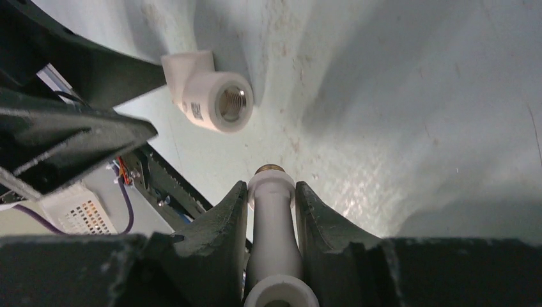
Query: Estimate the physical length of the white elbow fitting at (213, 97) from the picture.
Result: 2.9 inches.
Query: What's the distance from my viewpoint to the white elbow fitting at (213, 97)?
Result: 6.3 inches.
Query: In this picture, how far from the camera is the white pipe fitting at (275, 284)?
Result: 3.0 inches.
